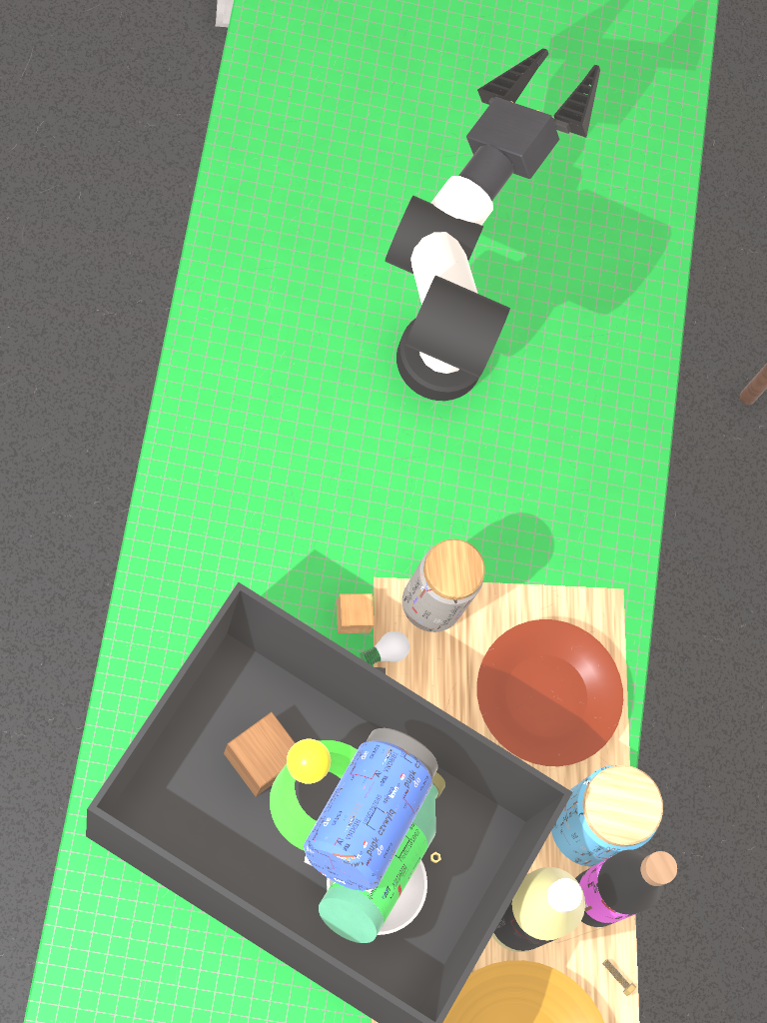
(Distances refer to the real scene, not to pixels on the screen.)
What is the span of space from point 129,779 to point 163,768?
39 mm

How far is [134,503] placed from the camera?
2037mm

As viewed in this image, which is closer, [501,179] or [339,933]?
[339,933]

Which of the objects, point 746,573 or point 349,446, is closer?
point 349,446

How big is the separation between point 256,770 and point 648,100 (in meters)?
0.951

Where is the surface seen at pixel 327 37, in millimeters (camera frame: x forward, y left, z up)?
(2250, 66, 557)

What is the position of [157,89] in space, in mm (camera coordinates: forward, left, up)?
(3250, 384, 716)

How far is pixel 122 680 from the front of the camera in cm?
197.6

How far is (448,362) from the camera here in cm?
187.4

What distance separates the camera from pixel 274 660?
6.545 ft

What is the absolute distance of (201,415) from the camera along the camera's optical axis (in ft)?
6.822

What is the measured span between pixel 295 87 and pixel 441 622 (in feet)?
2.192

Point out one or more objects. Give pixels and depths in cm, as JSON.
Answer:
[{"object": "bolt", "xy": [619, 978], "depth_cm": 194.9}, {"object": "block", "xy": [260, 753], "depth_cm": 191.5}]

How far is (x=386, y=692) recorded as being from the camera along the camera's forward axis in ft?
6.137

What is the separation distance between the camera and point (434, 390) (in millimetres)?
2097

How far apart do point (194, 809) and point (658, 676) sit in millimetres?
1284

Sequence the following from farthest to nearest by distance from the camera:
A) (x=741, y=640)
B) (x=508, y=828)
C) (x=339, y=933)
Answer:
1. (x=741, y=640)
2. (x=508, y=828)
3. (x=339, y=933)

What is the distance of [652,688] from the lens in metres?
3.052
